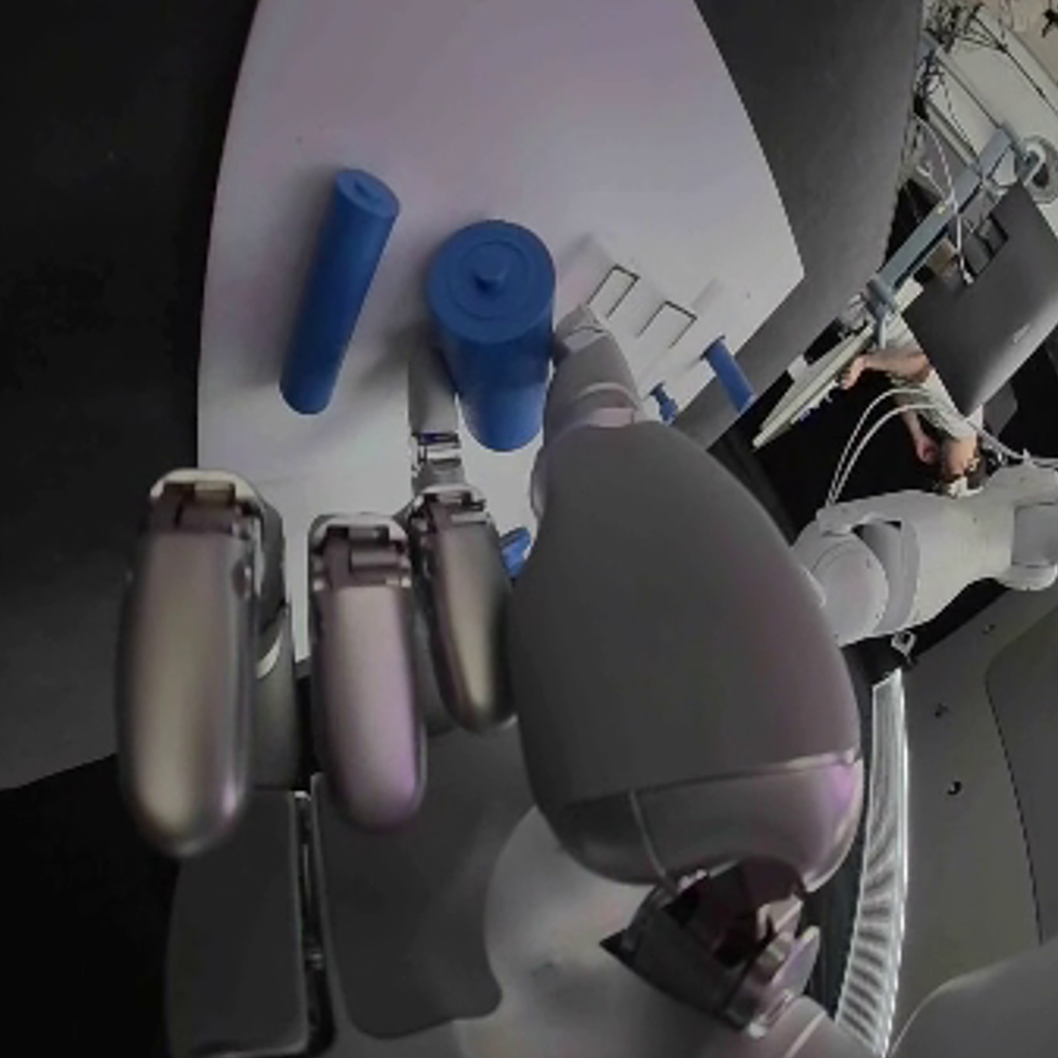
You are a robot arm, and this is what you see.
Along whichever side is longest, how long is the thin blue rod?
4.9 cm.

